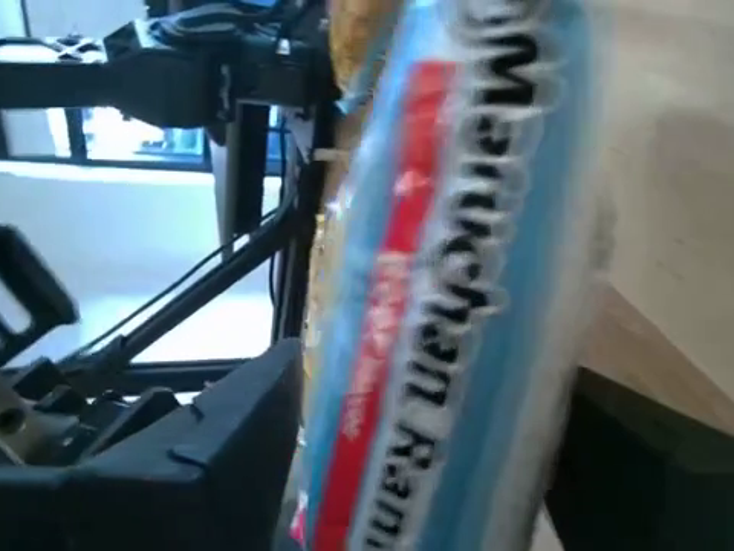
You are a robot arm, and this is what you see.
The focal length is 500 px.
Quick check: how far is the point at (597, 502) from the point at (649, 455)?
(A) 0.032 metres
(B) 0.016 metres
B
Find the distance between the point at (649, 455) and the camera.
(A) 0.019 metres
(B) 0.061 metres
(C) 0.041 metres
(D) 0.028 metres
B
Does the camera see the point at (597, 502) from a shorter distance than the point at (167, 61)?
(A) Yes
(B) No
A
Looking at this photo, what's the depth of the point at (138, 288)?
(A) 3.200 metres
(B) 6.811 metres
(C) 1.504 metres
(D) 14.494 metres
A
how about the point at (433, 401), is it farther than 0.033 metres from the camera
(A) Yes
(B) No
A
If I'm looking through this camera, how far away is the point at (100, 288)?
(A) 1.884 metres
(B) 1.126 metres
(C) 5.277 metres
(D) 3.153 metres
D
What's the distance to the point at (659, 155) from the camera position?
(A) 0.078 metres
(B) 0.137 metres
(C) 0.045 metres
B
